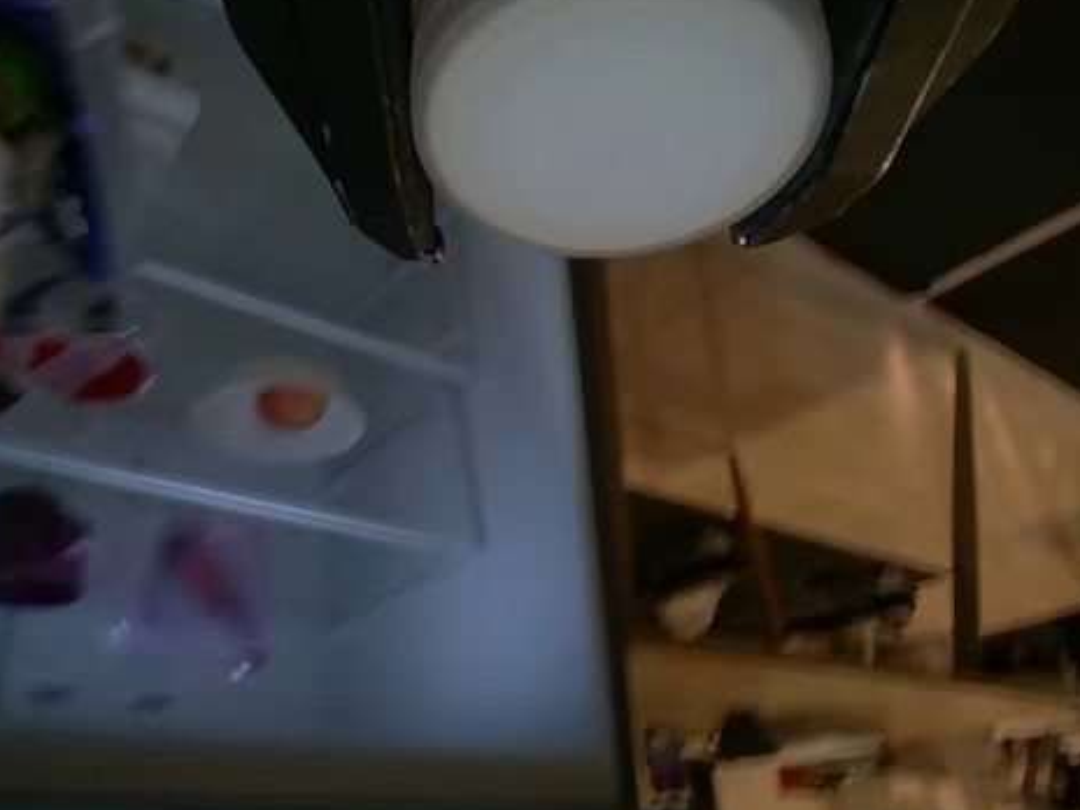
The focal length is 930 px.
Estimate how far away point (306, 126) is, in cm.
8.1
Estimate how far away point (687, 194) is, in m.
0.08
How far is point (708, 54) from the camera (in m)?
0.07
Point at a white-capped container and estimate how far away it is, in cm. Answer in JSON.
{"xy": [620, 87], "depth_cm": 7.1}
